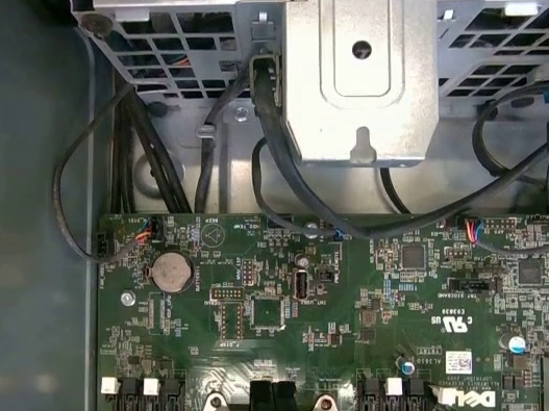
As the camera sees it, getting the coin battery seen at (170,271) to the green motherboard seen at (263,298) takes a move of 4.7 cm right, 1.4 cm down and 0.3 cm forward.
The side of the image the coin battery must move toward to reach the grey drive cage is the right.
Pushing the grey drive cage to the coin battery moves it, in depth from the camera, farther
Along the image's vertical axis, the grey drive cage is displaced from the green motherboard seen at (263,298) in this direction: up.
